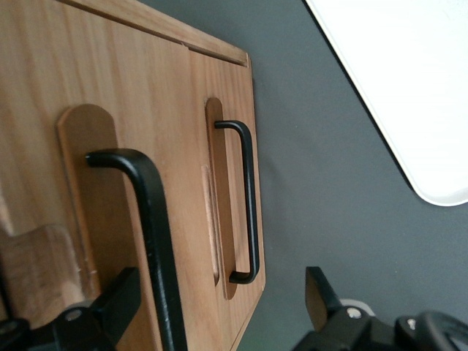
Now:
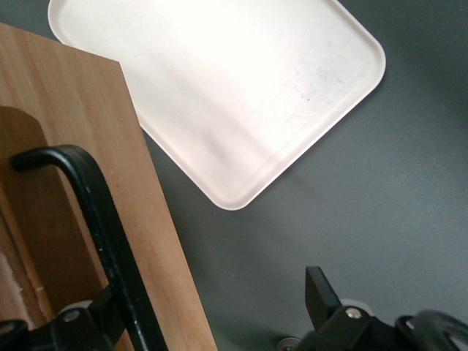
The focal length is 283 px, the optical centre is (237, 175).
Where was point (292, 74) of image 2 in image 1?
out of view
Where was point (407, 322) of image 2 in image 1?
on the gripper
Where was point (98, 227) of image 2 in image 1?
on the gripper
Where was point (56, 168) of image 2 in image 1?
moved
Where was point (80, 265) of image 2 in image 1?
moved
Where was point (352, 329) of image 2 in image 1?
on the gripper
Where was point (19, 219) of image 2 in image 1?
moved
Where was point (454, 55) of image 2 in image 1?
out of view
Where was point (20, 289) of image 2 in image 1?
moved
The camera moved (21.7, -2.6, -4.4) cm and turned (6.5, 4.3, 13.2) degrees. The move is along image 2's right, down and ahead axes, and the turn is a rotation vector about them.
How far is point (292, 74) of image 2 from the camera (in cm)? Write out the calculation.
Same point in image 1: out of view, so can't triangulate
Estimated depth ≈ 33.0 cm
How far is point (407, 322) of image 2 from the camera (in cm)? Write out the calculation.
Same point in image 1: it moves with the camera, so can't triangulate
Estimated depth ≈ 9.0 cm
